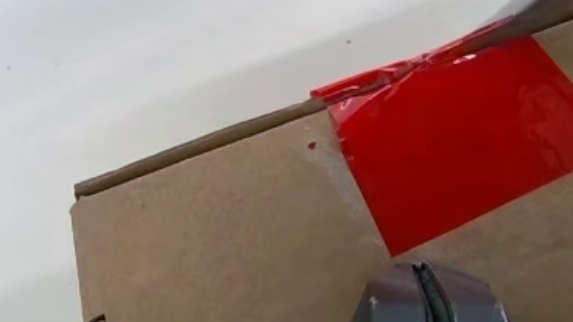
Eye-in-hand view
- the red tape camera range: 124mm
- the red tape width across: 49mm
